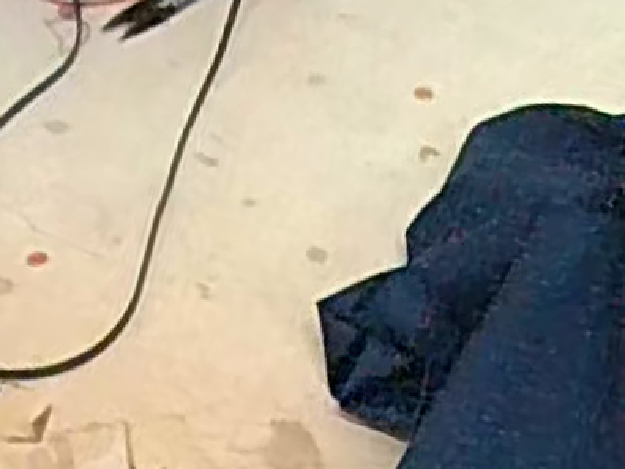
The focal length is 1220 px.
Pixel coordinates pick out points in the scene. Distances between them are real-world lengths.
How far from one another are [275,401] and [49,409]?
89mm

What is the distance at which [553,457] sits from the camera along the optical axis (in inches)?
15.60

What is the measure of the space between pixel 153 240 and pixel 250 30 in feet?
0.554

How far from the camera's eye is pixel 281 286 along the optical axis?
534 millimetres

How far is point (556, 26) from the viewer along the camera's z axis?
2.223ft

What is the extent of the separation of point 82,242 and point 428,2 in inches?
10.33

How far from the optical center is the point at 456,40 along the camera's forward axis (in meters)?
0.670

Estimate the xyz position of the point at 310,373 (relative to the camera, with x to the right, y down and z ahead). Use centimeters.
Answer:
(-0.1, 5.6, 49.8)

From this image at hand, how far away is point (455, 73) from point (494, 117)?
0.203 feet

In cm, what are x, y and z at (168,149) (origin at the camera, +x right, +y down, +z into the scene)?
(-7.1, -4.2, 59.7)

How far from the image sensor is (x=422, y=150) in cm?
60.2

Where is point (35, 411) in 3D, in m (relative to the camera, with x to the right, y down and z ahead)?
(-0.109, 0.069, 0.483)

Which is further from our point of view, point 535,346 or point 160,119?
point 160,119

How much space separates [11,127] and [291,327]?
7.58 inches

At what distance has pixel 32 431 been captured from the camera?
1.558ft

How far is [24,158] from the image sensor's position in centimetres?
59.3

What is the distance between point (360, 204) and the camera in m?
0.575

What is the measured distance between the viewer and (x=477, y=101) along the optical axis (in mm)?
629

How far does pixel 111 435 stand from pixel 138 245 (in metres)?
0.106
